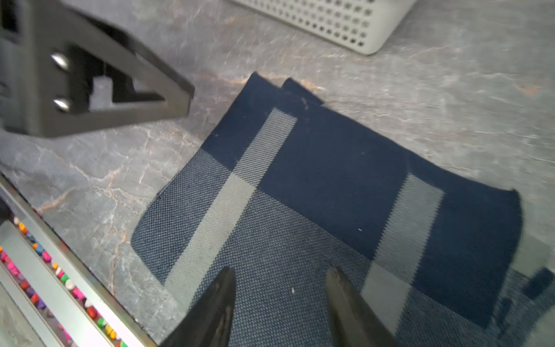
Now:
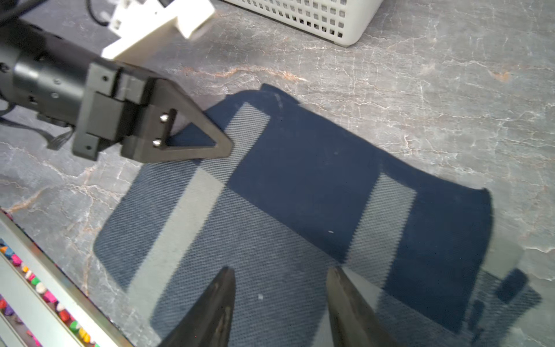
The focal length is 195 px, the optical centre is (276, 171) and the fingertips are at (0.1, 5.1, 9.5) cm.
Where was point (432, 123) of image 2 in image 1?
[454, 138]
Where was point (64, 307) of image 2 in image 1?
[91, 304]
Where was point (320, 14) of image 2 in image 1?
[342, 21]
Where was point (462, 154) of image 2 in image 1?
[484, 171]
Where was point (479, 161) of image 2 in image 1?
[502, 179]
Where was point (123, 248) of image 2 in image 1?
[159, 245]
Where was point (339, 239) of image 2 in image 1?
[368, 237]
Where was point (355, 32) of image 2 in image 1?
[378, 40]
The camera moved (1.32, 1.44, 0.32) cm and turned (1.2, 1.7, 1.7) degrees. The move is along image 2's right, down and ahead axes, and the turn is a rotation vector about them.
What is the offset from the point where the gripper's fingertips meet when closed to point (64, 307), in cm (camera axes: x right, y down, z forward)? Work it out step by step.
In image 1: (91, 304)
Lens distortion: small
With the camera's turn undone = (91, 304) rotated by (-1.2, -1.7, -1.7) degrees = (81, 320)
Parallax in x = 81 - 64 = 17 px
Pixels from centre = 81 - 276 = -195 px
Depth = (focal length * move right - pixels from centre * move ahead) / parallax = (195 * 1.32 - (-195) * 0.32) / 17 = (257.4 - (-62.4)) / 17 = 319.8 / 17 = 18.8 cm
Right of the camera: about -20.6 cm
Down from the camera: about 12.3 cm
Offset = (right, down, depth) - fingertips = (-20.6, 12.3, 18.8) - (0.1, 5.1, 9.5) = (-20.7, 7.2, 9.3) cm
Would closing now pinch that exact spot? no
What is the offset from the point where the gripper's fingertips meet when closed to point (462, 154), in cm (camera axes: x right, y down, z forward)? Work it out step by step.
In image 1: (484, 171)
Lens distortion: small
With the camera's turn undone = (484, 171) rotated by (-1.2, -1.7, -1.7) degrees = (472, 169)
Parallax in y = 169 - 154 = 15 px
Pixels from centre = 169 - 171 = -2 px
Depth = (focal length * move down - pixels from centre * move ahead) / parallax = (195 * 1.44 - (-2) * 0.32) / 15 = (280.8 - (-0.64)) / 15 = 281.44 / 15 = 18.8 cm
Right of the camera: about 18.1 cm
Down from the camera: about -1.5 cm
Offset = (right, down, depth) - fingertips = (18.1, -1.5, 18.8) - (0.1, 5.1, 9.5) = (18.0, -6.6, 9.3) cm
Would closing now pinch that exact spot? no
